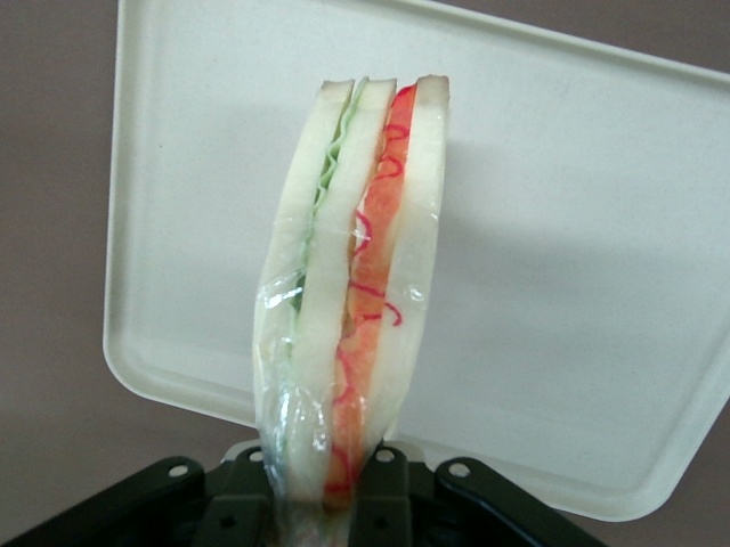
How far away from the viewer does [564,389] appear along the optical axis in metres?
0.270

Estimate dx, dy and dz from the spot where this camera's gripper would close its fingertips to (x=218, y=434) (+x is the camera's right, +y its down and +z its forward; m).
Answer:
(-0.095, 0.059, 0.152)

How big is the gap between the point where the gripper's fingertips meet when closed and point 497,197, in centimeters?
14.9

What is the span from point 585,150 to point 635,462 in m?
0.199

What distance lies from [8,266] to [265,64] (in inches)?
8.61

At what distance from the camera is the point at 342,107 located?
137 mm

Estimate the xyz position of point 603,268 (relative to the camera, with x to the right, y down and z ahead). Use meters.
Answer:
(0.132, -0.006, 0.246)

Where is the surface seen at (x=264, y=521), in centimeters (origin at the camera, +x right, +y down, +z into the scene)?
(-2.1, 4.9, 8.9)

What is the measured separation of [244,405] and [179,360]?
53mm

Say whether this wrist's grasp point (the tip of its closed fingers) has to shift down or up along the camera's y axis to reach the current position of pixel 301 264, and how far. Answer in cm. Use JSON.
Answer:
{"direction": "up", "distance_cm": 5.6}

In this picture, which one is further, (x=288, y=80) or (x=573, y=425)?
(x=573, y=425)

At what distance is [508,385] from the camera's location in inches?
10.78

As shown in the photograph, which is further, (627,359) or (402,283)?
(627,359)

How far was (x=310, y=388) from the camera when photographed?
0.359 ft

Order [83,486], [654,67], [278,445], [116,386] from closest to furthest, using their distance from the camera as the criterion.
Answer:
[278,445] → [654,67] → [116,386] → [83,486]

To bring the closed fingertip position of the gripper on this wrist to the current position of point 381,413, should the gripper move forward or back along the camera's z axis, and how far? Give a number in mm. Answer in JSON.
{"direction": "back", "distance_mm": 50}

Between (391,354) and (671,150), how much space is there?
0.204 m

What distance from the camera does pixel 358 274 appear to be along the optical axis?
11.5 cm

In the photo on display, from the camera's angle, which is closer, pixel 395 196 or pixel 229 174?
pixel 395 196

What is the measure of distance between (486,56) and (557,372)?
18.3 cm

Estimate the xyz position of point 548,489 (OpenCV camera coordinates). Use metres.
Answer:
(0.119, 0.139, 0.290)

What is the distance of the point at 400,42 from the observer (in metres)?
0.224

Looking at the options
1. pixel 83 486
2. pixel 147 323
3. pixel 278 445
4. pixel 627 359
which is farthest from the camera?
pixel 83 486

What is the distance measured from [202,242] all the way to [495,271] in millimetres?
176

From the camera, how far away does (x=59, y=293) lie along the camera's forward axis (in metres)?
0.293

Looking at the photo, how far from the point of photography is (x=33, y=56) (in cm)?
24.8

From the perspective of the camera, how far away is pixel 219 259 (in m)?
0.271
